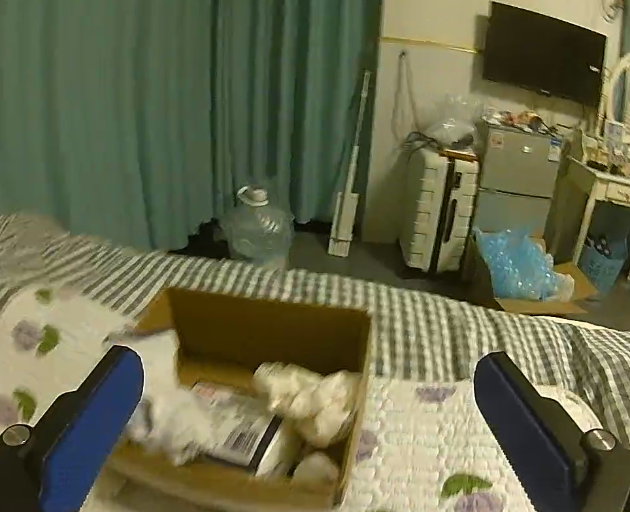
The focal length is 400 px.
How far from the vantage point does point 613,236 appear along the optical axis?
6.114 feet

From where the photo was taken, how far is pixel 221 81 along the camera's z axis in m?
2.03

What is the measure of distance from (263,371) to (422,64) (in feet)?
6.46

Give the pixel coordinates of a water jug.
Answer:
(257, 228)

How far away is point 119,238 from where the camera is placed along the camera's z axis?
58.19 inches

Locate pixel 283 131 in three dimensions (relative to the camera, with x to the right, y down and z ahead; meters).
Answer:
(-0.173, -0.692, 2.177)

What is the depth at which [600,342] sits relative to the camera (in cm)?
49.1

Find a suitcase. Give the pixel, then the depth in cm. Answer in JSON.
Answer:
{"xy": [438, 208], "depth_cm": 176.1}

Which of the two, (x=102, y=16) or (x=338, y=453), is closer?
(x=338, y=453)

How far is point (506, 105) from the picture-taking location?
184.9 centimetres

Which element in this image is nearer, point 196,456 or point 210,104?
point 196,456

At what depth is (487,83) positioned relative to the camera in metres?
1.83

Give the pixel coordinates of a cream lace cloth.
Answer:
(311,392)

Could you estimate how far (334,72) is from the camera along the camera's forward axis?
6.624ft

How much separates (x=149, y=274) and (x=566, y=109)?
2169mm

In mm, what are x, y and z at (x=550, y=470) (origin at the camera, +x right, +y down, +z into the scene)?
(49, 45, 65)

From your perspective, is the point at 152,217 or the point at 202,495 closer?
the point at 202,495

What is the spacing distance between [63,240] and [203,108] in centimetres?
154.3

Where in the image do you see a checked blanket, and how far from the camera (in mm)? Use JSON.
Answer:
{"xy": [442, 320], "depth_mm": 552}

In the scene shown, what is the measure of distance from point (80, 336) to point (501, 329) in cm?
57.9

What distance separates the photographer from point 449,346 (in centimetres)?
50.3
